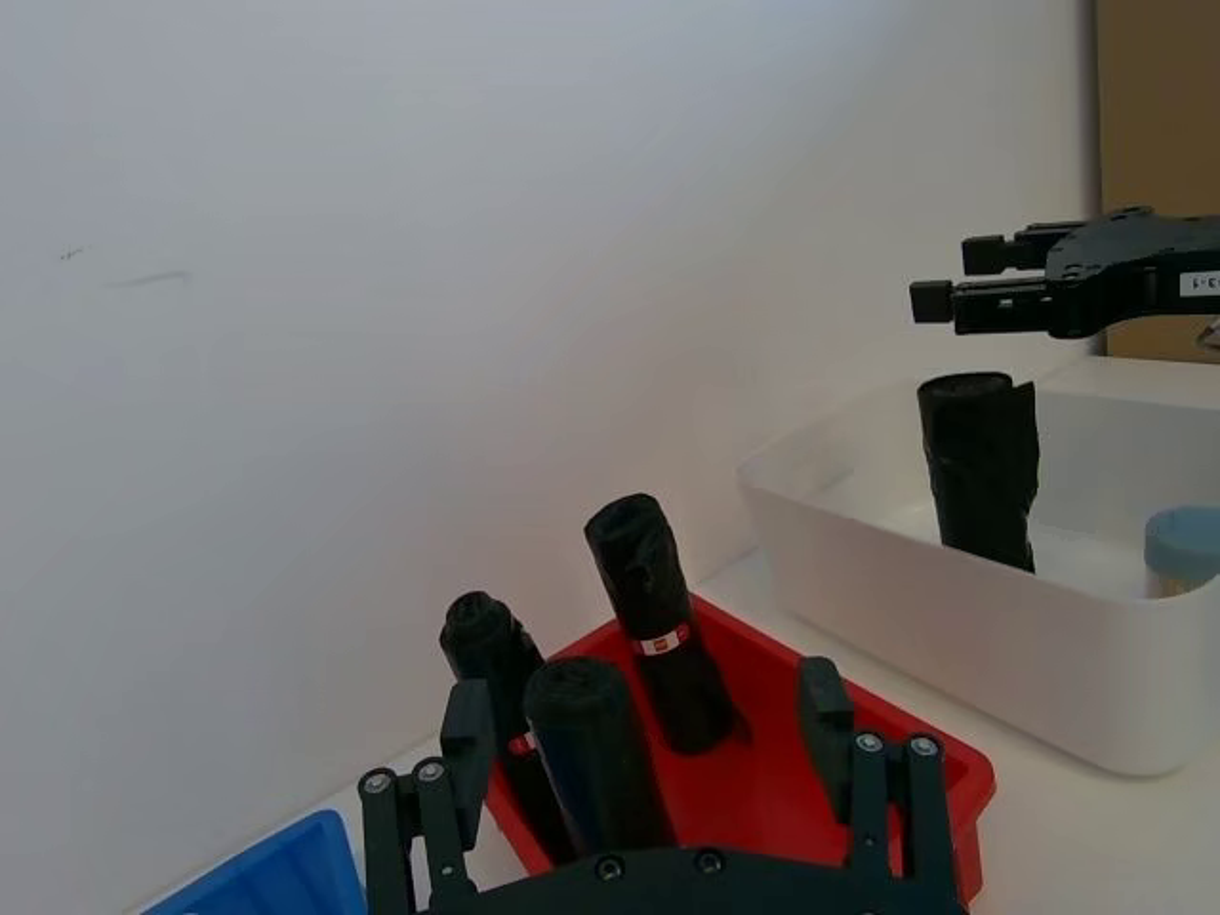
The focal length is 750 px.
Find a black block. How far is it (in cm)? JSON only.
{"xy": [593, 752], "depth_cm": 27.3}
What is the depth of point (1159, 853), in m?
0.324
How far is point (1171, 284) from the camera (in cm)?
28.4
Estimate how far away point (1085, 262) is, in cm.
30.1
